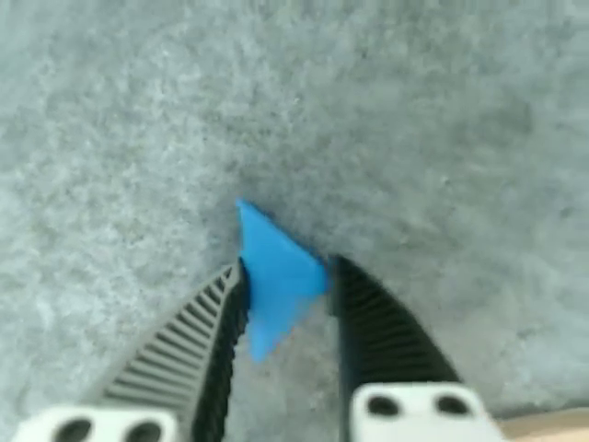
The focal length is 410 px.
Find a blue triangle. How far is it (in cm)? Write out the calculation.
Pixel: (276, 277)
Endpoints: (248, 280), (327, 273)
Span in pixels = √((327 - 248)² + (280 - 273)²) = 79 px
Real span ≈ 2.2 cm
Depth = focal length × real span / span in pixels = 410 × 2.2 / 79 = 11.4 cm
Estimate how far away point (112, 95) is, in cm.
10.2
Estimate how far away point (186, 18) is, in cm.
9.9
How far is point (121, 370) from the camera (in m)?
0.084
